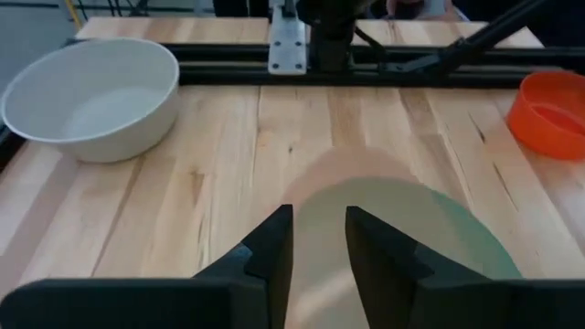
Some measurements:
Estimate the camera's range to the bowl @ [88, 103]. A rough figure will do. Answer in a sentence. The photo places the bowl @ [88, 103] at a depth of 379 mm.
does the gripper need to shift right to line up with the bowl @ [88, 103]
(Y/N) N
